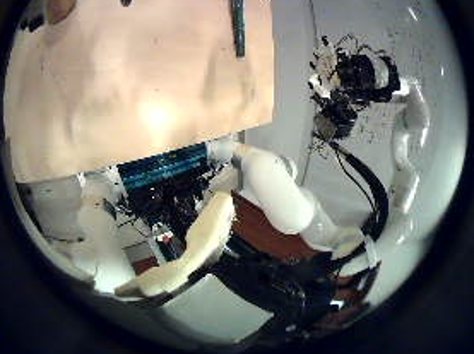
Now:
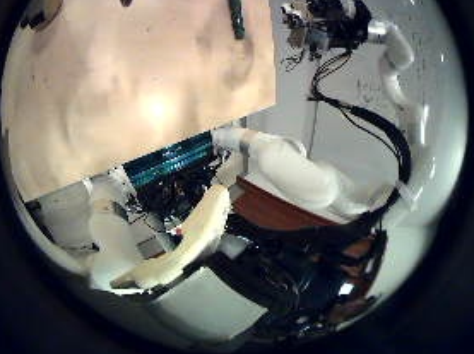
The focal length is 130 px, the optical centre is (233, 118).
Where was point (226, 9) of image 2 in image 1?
[229, 26]
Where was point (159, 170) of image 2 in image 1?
[152, 175]
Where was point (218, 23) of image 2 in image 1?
[220, 39]
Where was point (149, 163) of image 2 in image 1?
[143, 167]
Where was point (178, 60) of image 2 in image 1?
[181, 72]
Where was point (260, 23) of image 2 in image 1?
[262, 42]
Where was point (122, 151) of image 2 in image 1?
[121, 151]
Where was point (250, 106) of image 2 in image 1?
[246, 122]
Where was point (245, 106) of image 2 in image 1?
[241, 122]
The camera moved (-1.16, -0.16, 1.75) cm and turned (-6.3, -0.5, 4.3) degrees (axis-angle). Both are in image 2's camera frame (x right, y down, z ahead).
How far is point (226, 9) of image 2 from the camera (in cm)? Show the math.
Same point in image 1: (229, 26)
Lens distortion: too large to triangulate
Depth ≈ 39.3 cm
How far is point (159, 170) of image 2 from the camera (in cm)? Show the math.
Same point in image 1: (152, 175)
Lens distortion: too large to triangulate
Depth ≈ 37.2 cm
